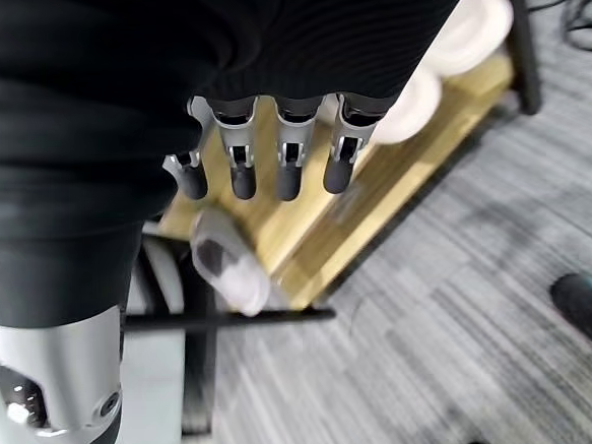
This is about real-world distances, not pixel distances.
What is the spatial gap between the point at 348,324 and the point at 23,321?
820mm

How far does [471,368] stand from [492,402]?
6.5cm

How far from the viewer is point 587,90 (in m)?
0.646

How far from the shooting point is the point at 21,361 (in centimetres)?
6.3

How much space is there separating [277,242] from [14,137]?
0.505 meters

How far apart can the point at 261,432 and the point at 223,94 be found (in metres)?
1.051

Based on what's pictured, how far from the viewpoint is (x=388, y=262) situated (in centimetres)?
79.6

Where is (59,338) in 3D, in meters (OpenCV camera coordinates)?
(-0.050, 0.025, 0.063)

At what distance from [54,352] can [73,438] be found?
0.032m

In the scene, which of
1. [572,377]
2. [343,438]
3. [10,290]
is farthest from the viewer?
[343,438]

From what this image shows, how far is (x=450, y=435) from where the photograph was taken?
0.638 meters

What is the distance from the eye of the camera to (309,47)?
7.0cm

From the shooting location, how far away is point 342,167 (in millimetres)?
177

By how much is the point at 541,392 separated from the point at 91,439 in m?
0.733

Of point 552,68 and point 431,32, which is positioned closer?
point 431,32

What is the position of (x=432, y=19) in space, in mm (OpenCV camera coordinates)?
(27, -40, 70)

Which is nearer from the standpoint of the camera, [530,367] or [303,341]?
[530,367]

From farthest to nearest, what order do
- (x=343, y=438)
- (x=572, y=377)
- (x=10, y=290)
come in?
(x=343, y=438) → (x=572, y=377) → (x=10, y=290)

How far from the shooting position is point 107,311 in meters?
0.069

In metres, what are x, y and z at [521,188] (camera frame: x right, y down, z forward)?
(0.438, -0.064, 0.671)

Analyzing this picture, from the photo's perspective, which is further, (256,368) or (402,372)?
(256,368)

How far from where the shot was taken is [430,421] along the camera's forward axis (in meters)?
0.665

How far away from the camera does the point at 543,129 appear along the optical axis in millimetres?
673
